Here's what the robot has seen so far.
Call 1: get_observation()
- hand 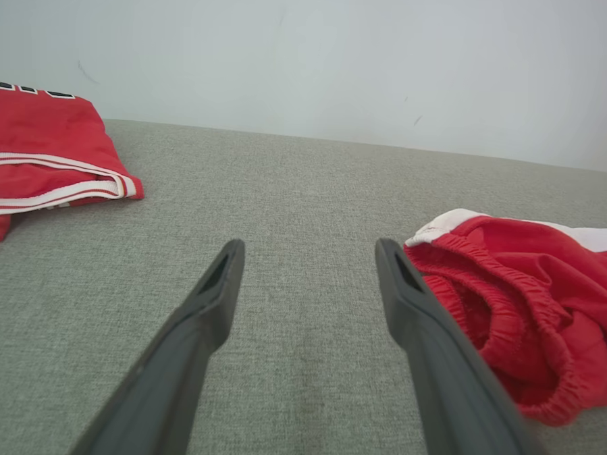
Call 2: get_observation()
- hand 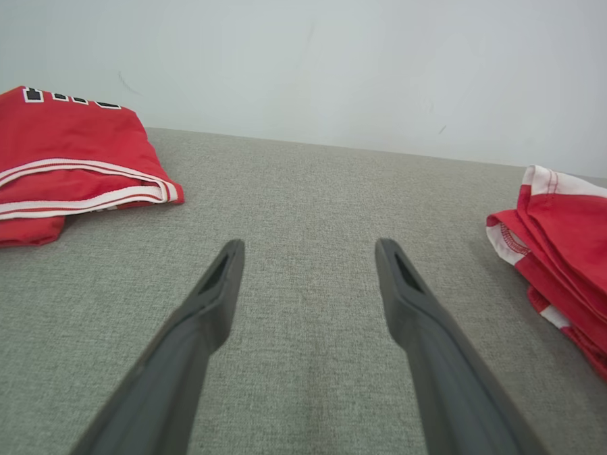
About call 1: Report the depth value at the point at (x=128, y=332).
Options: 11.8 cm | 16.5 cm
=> 16.5 cm
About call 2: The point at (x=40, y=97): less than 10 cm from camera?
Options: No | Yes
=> No
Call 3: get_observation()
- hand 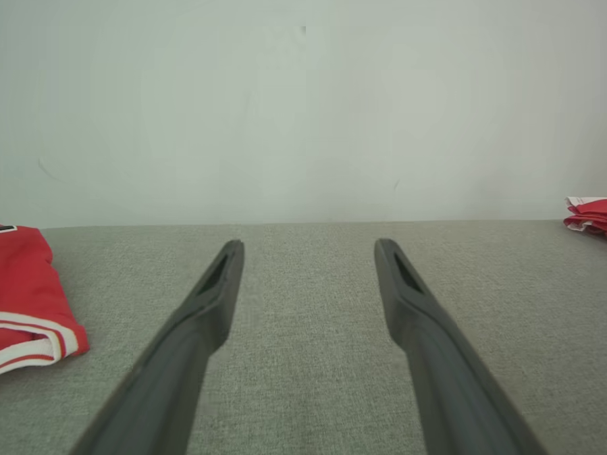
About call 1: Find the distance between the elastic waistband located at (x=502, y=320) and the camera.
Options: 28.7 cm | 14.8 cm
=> 14.8 cm
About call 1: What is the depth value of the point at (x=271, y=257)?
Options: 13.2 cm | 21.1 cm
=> 21.1 cm
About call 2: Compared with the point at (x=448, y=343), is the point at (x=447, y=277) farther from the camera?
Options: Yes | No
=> Yes
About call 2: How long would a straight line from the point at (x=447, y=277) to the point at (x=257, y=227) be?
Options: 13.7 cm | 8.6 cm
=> 13.7 cm
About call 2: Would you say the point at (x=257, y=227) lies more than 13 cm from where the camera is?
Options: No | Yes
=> Yes
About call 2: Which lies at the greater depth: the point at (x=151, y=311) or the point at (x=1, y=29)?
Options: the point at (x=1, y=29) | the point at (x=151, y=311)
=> the point at (x=1, y=29)
